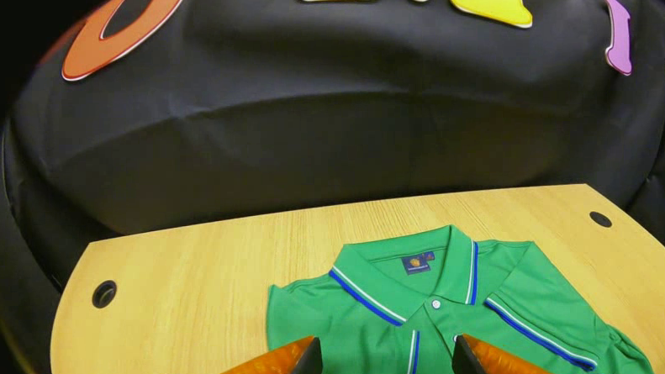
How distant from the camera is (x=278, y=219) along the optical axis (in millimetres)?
378

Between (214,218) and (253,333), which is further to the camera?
(214,218)

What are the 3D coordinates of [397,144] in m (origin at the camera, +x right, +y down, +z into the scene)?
(0.088, -0.071, 0.370)

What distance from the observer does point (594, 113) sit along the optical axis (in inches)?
13.23

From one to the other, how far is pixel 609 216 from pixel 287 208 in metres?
0.593

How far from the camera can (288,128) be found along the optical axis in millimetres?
342

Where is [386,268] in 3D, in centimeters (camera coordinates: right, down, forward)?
(5.6, 9.8, 26.8)

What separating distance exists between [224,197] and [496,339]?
0.393 meters

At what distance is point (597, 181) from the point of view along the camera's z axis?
1.432 ft

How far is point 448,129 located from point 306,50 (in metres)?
0.235

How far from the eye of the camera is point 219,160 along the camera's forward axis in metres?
0.349

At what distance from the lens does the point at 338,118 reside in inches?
13.49

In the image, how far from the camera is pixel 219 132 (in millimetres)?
330

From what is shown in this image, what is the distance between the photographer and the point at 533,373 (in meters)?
0.061

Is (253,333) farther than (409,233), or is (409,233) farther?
(409,233)

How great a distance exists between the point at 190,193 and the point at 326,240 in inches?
8.70

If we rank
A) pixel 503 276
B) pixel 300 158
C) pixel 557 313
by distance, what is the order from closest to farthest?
pixel 557 313 → pixel 503 276 → pixel 300 158

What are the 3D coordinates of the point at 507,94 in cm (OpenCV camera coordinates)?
(25.1, -17.9, 33.1)

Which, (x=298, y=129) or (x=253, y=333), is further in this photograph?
(x=298, y=129)

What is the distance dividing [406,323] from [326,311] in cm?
7.6

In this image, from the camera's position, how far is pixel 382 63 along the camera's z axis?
12.11 inches

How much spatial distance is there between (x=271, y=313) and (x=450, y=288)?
0.594ft

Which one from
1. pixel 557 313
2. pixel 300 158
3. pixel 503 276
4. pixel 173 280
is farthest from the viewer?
pixel 300 158
